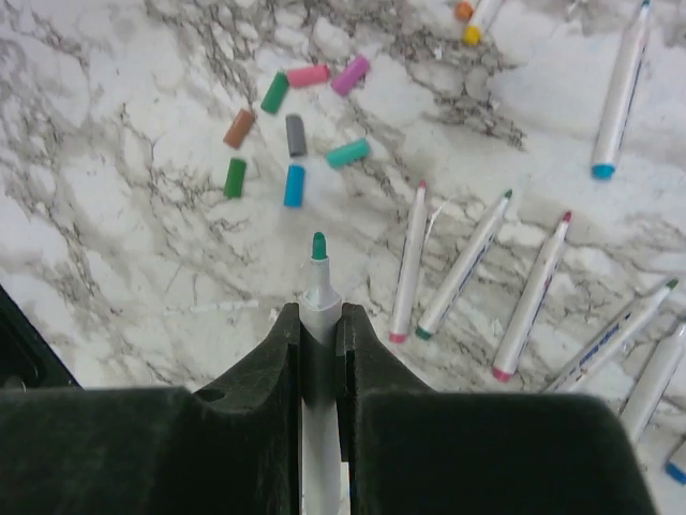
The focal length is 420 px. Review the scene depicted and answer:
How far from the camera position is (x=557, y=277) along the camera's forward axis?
264mm

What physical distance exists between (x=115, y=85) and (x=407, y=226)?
0.304m

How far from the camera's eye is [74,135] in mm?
395

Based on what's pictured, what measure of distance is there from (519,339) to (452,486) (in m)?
0.252

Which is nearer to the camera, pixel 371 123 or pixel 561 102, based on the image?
pixel 561 102

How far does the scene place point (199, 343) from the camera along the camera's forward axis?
340mm

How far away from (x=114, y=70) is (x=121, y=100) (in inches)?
1.24

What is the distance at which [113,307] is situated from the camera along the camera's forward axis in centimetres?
36.9

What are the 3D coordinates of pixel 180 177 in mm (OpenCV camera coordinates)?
(-139, -69, 355)

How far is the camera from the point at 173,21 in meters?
0.367

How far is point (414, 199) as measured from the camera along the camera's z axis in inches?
11.55

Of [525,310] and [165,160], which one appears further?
[165,160]

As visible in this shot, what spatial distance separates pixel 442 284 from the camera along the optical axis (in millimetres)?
281

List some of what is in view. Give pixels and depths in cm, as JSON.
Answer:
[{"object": "white pen barrel", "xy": [318, 295], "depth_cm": 13.1}]

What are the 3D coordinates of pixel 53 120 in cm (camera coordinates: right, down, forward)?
(-28.3, -13.5, 40.5)

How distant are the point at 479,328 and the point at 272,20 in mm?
285

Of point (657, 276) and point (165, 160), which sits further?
point (165, 160)

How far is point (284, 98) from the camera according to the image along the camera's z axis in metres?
0.329
